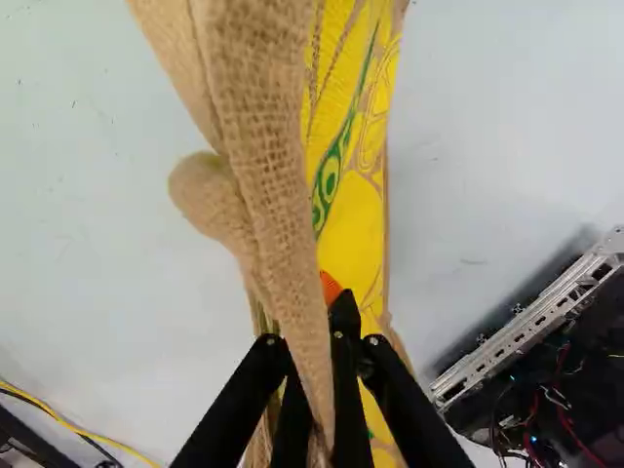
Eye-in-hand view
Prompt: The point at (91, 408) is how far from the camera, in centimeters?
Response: 67.4

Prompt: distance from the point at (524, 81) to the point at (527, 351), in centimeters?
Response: 48.8

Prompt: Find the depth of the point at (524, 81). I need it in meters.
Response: 0.346

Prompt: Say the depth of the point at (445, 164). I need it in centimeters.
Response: 39.7

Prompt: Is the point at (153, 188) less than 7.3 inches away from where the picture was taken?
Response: nope

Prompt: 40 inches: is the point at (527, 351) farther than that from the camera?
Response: nope

